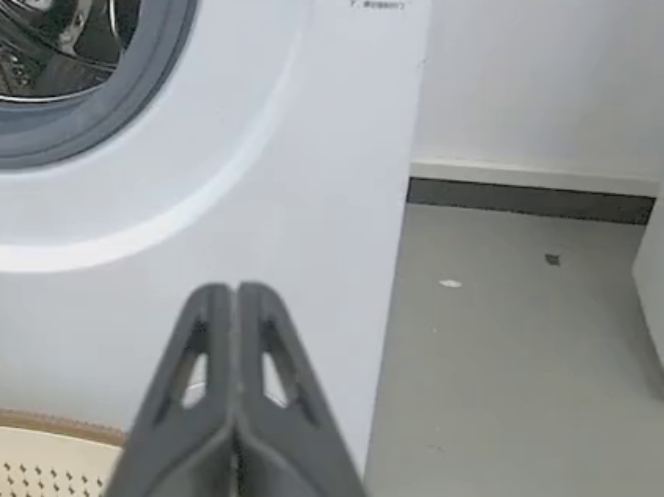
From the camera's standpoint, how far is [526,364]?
85.8cm

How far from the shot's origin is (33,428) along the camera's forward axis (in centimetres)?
54.7

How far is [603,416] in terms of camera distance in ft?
2.645

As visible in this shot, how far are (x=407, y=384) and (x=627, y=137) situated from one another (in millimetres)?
435

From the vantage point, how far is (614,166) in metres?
1.029

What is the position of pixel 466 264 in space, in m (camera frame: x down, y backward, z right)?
(0.019, -0.997, 0.163)

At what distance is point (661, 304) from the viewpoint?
85.9cm

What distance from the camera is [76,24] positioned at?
2.782ft

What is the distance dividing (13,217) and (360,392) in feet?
0.967

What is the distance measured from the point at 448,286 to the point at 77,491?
530mm

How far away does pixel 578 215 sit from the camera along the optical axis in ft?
3.534

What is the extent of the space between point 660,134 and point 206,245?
0.685 meters

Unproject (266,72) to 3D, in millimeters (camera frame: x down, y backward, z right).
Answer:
(-107, -469, -42)

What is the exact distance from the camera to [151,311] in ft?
1.857

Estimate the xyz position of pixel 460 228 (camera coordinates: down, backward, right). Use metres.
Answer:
(-0.028, -1.060, 0.165)

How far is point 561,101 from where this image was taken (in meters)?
0.983
